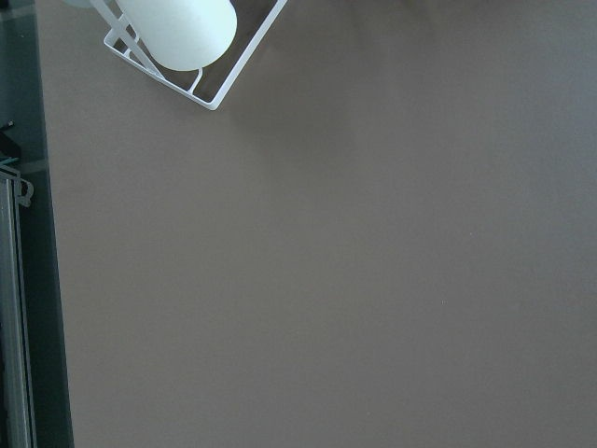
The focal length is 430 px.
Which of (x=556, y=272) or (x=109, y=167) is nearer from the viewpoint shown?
(x=556, y=272)

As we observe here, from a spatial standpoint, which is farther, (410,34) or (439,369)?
(410,34)

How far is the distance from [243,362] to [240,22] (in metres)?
0.321

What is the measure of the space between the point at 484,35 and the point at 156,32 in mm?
298

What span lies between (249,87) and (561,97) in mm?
288

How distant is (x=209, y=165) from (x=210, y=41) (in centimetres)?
11.6

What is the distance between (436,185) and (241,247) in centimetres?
18.4

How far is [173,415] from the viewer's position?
37.5cm

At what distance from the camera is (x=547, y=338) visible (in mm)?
364

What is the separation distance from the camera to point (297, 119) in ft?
1.339

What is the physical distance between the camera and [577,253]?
0.373 meters

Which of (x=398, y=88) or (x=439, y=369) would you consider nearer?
(x=439, y=369)

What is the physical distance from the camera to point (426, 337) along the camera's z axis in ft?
1.216

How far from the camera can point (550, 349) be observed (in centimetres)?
36.2

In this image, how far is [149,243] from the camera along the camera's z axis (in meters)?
0.400

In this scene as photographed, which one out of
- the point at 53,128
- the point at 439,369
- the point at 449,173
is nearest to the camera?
the point at 439,369

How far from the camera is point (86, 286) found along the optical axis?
39.8 cm

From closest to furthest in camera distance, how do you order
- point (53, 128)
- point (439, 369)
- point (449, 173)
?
point (439, 369), point (449, 173), point (53, 128)

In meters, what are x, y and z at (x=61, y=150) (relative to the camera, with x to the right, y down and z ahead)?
(-0.230, -0.073, 0.420)

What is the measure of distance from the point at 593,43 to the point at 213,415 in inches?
18.99

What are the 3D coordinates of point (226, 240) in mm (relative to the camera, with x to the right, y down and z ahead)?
(-66, 13, 395)

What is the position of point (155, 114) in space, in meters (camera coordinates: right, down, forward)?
(-0.138, -0.108, 0.419)

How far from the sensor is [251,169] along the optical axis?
40.4 centimetres
